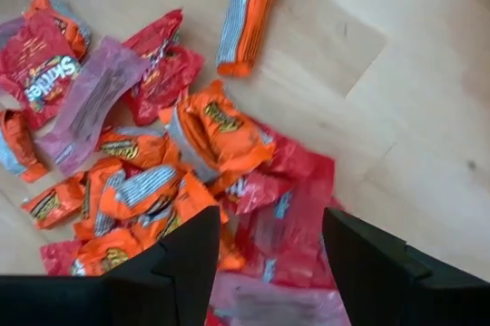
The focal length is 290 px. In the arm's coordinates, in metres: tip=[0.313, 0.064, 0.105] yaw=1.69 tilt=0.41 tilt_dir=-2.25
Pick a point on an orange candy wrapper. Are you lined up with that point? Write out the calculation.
Orange candy wrapper: pixel (6, 128)
Spot straight below the gripper: (301, 184)
Gap right in the picture ≈ -0.256 m
Gap up in the picture ≈ 0.041 m
Picture right, in the arm's axes = (cos(yaw), sin(yaw)) = (cos(1.69), sin(1.69)) = (-0.119, 0.993)
Picture up, in the arm's axes = (-sin(yaw), cos(yaw)) = (-0.993, -0.119)
Move = gap right × picture right + gap up × picture up = -0.256 × (-0.119, 0.993) + 0.041 × (-0.993, -0.119) = (-0.010, -0.259) m
New position = tip + move = (0.313, 0.064) + (-0.010, -0.259) = (0.303, -0.195) m
Length of the move = √((-0.010)² + (-0.259)²) = 0.259 m
Lined up (within 0.02 m)? 0.259 ≥ 0.02, so no
